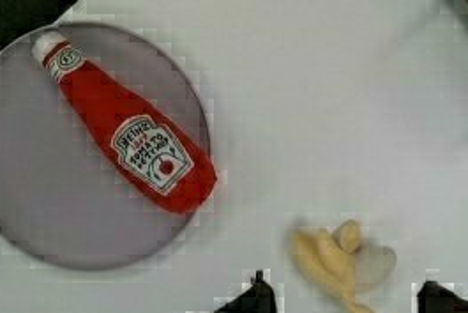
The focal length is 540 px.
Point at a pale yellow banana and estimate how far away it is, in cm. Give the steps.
Location: (334, 260)
Edges: (330, 294), (373, 244)
Size in pixels = √((373 - 330)² + (294 - 244)²) = 66 px
Real size ≈ 6.9 cm
Distance = focal length · real size / size in pixels = 540 · 6.9 / 66 = 56.5 cm
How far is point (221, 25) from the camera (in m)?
0.572
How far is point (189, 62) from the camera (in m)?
0.570
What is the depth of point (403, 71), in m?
0.580
